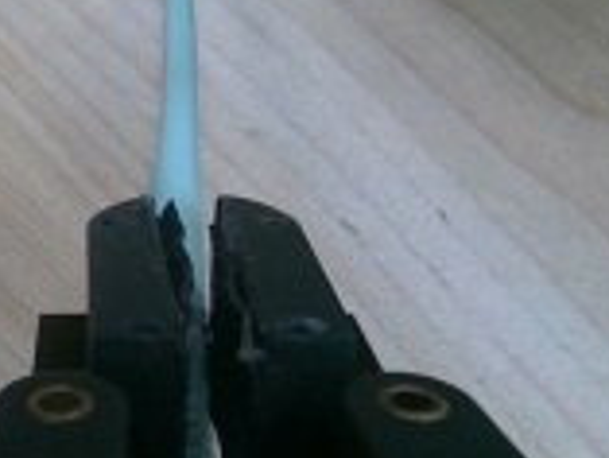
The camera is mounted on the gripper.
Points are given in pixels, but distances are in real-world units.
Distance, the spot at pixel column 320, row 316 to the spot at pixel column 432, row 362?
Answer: Approximately 88 mm.
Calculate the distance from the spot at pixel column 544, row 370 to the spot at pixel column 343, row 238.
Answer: Approximately 43 mm.
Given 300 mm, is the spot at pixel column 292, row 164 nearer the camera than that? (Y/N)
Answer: Y.
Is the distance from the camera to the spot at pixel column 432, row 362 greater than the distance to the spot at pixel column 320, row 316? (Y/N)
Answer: Y.
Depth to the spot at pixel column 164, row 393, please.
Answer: Approximately 76 mm.
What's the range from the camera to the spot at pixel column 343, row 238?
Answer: Approximately 163 mm.
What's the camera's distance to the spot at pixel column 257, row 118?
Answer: Approximately 162 mm.
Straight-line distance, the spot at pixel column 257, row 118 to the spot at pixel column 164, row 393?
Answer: Approximately 93 mm.
